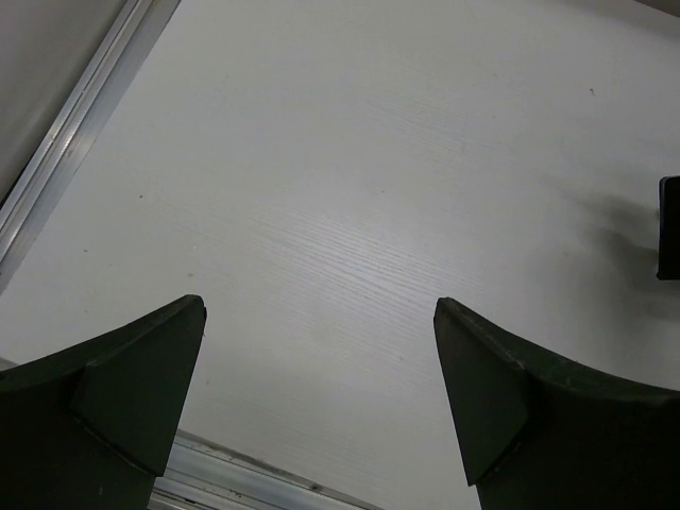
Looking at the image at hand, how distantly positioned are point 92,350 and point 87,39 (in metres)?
0.548

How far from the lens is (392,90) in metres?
0.482

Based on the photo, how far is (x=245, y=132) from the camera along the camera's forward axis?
454 mm

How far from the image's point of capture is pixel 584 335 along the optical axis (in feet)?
1.408

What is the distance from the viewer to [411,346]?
1.349ft

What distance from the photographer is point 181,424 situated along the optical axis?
14.80 inches

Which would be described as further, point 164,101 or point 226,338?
point 164,101

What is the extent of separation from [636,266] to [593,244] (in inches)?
2.09

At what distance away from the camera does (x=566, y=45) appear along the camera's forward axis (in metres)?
0.521

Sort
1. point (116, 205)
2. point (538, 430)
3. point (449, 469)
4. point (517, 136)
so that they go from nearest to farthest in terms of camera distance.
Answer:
point (538, 430) < point (449, 469) < point (116, 205) < point (517, 136)

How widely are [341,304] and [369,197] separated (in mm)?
119

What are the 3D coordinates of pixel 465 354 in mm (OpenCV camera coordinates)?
(37, 26, 115)

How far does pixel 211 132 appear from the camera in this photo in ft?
1.477

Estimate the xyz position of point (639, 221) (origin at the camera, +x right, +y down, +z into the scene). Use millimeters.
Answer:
(349, -43, 468)

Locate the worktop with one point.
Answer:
(351, 191)

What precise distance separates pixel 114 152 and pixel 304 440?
1.145 ft

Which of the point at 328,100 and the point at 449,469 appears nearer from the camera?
the point at 449,469

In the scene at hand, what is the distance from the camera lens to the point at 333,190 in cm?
44.5
